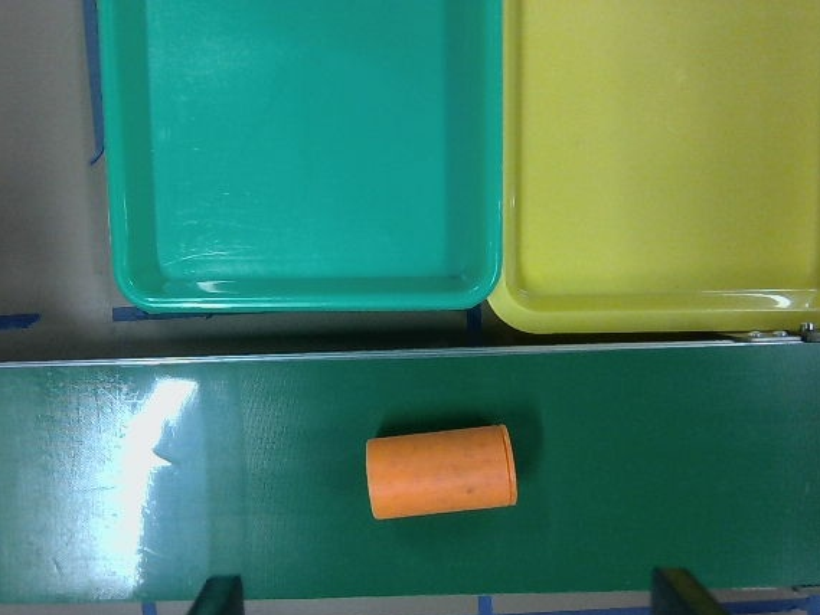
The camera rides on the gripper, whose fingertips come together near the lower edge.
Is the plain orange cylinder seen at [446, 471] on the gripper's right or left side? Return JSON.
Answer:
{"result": "right"}
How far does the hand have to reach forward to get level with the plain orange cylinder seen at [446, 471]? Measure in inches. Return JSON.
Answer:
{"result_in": 8.4}
